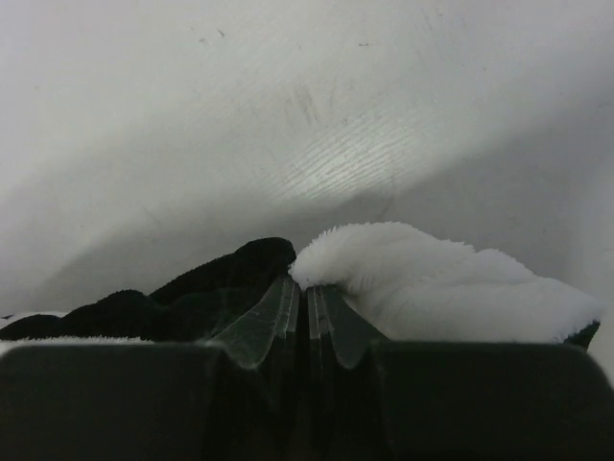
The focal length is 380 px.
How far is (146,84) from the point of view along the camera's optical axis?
0.293 metres

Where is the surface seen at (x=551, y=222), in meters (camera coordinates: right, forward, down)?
(0.146, 0.222, -0.004)

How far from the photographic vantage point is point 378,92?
23.7 cm

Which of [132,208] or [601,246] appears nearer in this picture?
[601,246]

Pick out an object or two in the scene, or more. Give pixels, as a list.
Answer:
- pillowcase (404, 274)

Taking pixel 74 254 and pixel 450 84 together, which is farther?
pixel 74 254

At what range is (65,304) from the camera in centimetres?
39.2

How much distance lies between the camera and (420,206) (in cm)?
24.6

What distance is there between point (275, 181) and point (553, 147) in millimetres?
175

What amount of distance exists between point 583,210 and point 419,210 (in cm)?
9.1

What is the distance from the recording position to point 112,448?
2.8 cm

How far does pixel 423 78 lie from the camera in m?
0.227

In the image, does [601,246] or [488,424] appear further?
[601,246]

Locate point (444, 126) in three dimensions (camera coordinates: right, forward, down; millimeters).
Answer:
(85, 229, -63)

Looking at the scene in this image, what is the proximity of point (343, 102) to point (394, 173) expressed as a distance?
5.7cm

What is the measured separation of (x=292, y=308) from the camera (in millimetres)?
107

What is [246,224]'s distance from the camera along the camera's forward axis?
294 millimetres
